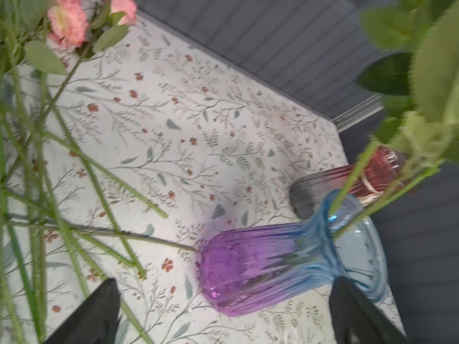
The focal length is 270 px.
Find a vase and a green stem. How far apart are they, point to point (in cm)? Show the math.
Vase: at (262, 264), depth ≈ 30.8 cm
Green stem: at (370, 149), depth ≈ 24.2 cm
Gap across the image ≈ 15.5 cm
Depth gap = 30.8 - 24.2 = 6.6 cm
Distance = √(gap across the image² + depth gap²) = √(15.5² + 6.6²) = 16.8 cm
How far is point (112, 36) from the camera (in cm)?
42.8
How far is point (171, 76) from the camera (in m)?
0.518
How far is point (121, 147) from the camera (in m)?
0.387
